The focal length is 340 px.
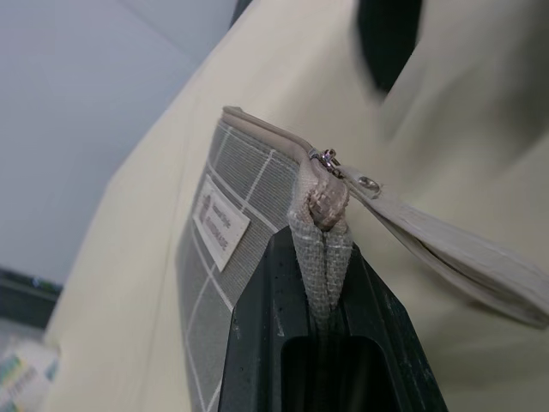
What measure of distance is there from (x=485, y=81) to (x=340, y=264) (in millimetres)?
118

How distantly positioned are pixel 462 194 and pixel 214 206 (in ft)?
0.350

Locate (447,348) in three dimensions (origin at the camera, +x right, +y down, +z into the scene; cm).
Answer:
(4.8, 3.9, 9.2)

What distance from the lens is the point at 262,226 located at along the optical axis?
0.124m

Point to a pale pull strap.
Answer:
[446, 250]

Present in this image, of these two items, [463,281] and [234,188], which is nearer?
[463,281]

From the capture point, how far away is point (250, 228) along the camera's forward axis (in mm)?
132

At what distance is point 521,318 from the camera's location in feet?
0.254

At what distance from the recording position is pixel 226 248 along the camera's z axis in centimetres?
14.7

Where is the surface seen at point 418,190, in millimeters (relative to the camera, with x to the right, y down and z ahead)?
(56, -7, 131)

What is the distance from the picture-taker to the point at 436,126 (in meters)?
0.142

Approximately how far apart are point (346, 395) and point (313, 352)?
0.011 meters

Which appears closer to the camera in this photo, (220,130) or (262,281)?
(262,281)

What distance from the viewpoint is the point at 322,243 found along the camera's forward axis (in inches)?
2.65

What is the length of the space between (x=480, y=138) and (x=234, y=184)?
0.099 m

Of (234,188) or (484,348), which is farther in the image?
(234,188)

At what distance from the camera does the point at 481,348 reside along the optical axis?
3.40 inches

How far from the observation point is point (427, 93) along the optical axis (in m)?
0.155
